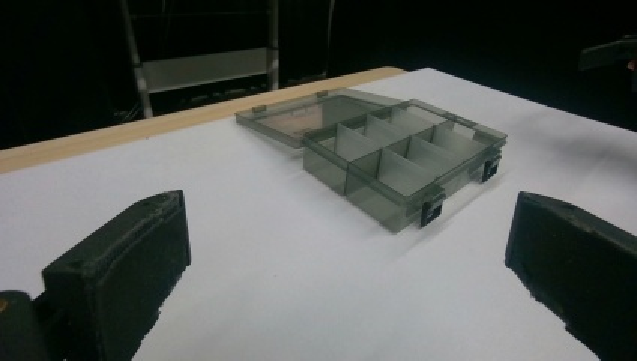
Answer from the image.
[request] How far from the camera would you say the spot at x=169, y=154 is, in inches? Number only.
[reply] 14.1
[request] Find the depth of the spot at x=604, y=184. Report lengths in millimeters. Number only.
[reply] 379
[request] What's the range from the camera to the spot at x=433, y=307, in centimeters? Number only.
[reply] 22.9
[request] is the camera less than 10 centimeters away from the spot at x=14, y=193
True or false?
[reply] False
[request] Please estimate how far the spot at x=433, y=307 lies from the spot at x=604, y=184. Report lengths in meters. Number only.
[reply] 0.307
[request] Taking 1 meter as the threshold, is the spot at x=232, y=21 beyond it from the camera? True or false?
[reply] True
